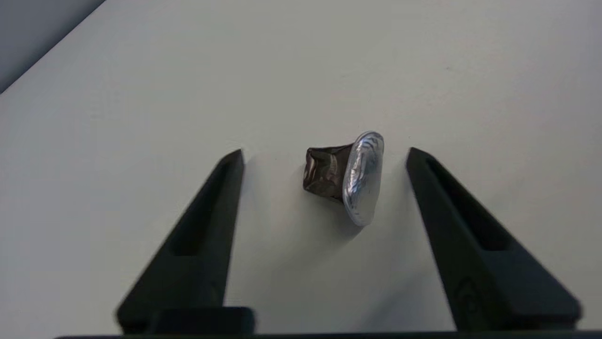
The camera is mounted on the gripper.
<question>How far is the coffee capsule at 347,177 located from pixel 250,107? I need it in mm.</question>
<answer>67</answer>
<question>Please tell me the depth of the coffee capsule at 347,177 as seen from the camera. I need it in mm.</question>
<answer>108</answer>
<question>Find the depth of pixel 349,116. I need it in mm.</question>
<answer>142</answer>
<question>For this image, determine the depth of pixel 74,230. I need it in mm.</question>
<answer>147</answer>
